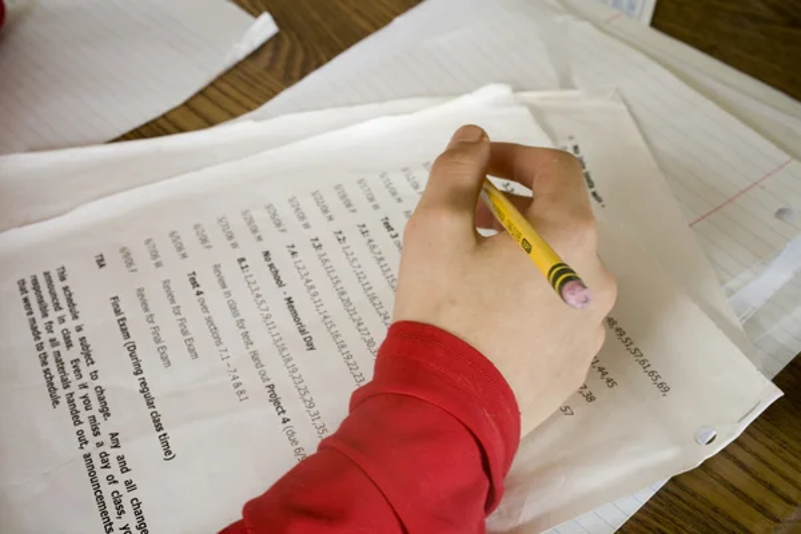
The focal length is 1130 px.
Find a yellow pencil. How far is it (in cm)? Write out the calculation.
Pixel: (537, 248)
Edges: (483, 183), (586, 306)
Size in the image = sqrt((586 - 483)**2 + (306 - 183)**2) = 160 px
True size ~ 6.5 cm
Depth = focal length * true size / size in the image = 1130 * 6.5 / 160 = 45.9 cm
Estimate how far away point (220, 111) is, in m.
0.673
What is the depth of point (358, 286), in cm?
58.5
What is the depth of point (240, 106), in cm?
67.6
